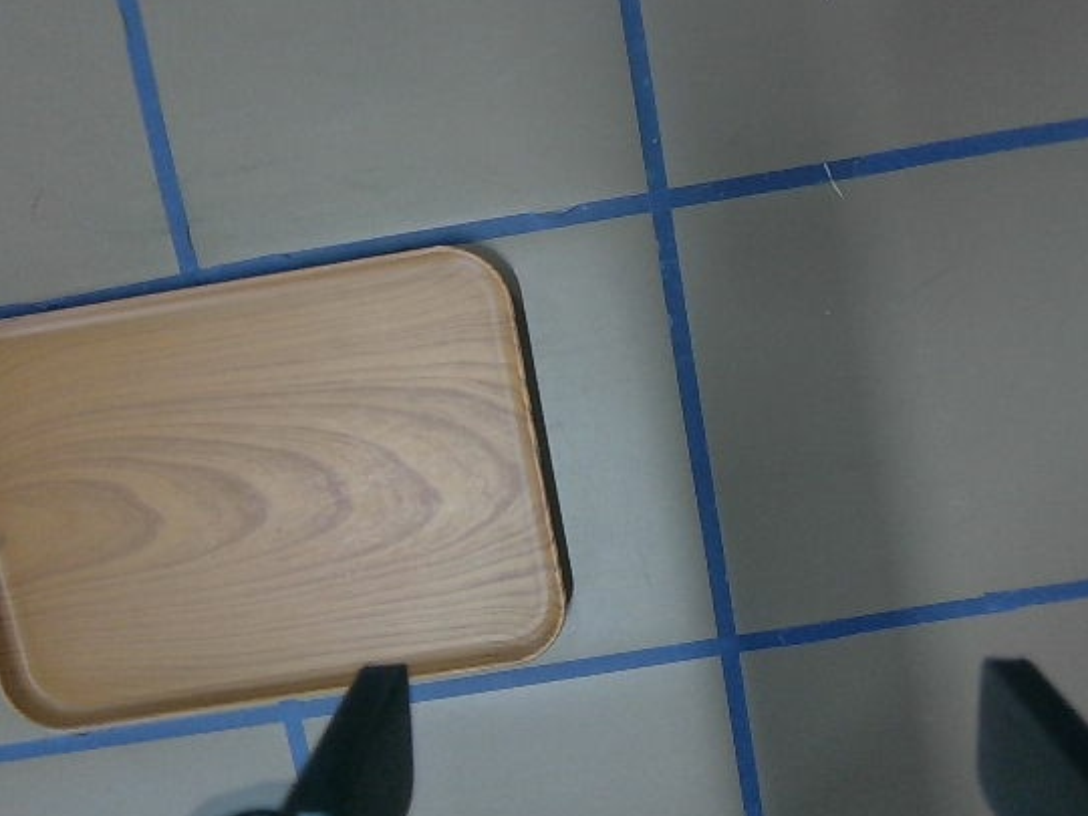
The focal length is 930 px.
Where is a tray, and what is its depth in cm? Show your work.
Location: (244, 488)
Endpoints: (219, 286), (287, 694)
Span in pixels = √((287 - 219)² + (694 - 286)²) = 414 px
Real span ≈ 22.2 cm
Distance = focal length · real span / span in pixels = 930 · 22.2 / 414 = 49.9 cm
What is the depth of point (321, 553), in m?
0.494
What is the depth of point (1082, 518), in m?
0.489
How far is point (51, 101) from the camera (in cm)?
46.4
